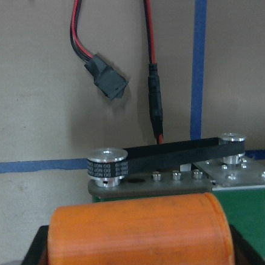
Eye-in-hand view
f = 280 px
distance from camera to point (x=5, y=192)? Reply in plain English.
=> I'd estimate 24.6cm.
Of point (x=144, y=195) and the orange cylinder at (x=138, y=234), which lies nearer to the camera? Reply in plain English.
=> That would be the orange cylinder at (x=138, y=234).
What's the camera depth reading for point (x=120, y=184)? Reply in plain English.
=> Maybe 19.0cm.
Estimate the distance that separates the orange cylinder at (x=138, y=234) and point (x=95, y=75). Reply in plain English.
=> Looks like 14.4cm.
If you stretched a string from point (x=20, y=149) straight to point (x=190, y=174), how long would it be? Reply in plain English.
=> They're about 14.4cm apart.
